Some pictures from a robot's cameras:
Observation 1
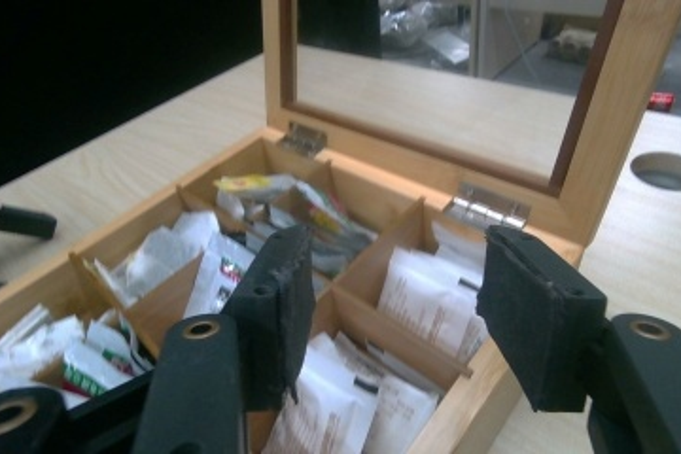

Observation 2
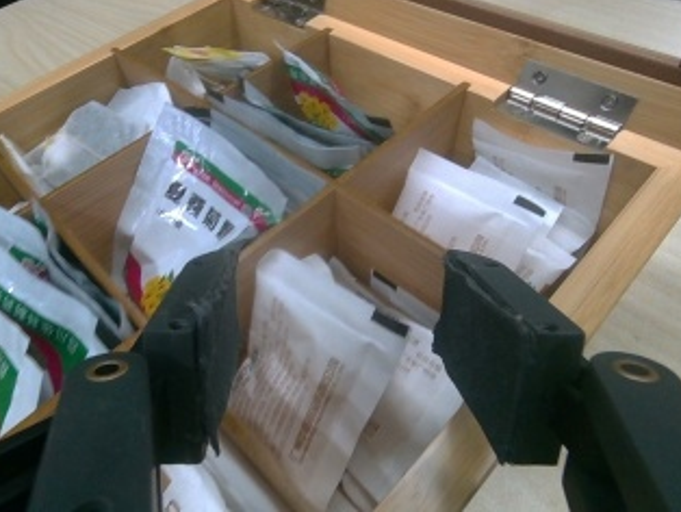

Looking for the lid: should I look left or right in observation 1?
right

